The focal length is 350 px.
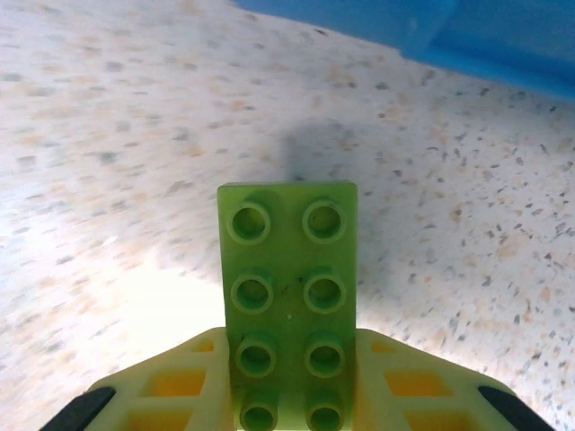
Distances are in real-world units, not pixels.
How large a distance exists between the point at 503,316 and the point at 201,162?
112 millimetres

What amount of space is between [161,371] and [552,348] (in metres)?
0.125

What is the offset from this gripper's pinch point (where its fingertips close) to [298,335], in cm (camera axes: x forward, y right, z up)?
(-1.0, 0.1, 0.7)

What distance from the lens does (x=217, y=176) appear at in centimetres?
11.4

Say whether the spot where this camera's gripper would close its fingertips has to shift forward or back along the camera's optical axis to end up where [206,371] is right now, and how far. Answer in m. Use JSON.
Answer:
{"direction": "back", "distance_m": 0.024}

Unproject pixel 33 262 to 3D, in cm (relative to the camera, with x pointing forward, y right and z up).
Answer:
(12.4, -9.1, -1.5)

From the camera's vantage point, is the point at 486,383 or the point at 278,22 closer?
the point at 486,383

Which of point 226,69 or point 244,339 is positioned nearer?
point 244,339

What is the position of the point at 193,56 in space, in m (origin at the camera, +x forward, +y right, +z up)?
(0.108, -0.029, 0.050)

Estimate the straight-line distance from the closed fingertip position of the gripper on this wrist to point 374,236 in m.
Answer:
0.045

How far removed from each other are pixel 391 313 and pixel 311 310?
1.90 inches

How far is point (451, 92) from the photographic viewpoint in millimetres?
105

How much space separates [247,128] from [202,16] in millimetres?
36

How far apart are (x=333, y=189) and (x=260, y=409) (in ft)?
0.186

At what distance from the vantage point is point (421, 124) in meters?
0.107

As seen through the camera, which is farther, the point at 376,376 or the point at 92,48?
the point at 92,48

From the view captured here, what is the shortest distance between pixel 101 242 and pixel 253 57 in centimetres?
8.0

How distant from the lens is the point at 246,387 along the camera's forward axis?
85 mm

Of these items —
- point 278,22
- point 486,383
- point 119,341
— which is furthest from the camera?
point 119,341

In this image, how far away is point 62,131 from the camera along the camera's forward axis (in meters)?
0.114

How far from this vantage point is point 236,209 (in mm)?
77

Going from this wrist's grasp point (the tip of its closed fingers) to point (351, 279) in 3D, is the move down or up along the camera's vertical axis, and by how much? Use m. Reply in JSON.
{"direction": "up", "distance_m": 0.021}

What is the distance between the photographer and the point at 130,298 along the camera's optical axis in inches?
4.88

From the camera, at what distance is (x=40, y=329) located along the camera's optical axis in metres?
0.129

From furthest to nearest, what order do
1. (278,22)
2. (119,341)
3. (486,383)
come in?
(119,341)
(278,22)
(486,383)

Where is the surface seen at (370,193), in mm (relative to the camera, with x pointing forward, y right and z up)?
(112, 26, 8)

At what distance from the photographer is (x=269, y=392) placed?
0.280 ft
